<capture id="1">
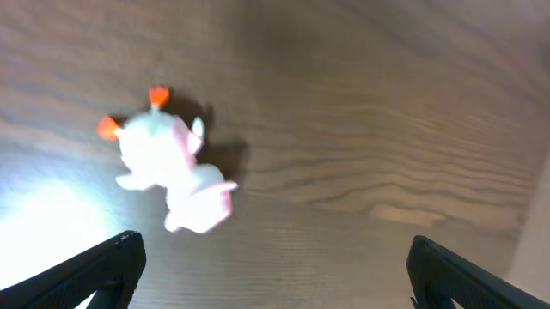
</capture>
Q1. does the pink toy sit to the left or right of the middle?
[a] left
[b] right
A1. a

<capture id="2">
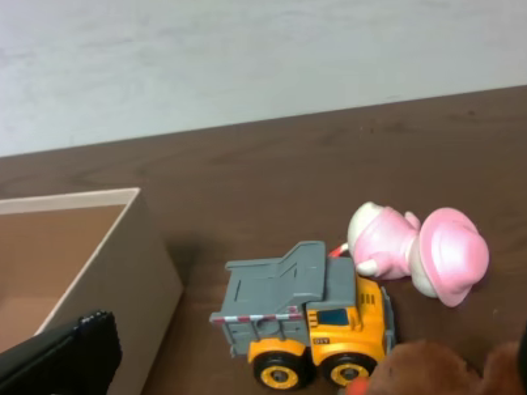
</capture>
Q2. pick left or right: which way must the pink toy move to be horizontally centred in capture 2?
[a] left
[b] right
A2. a

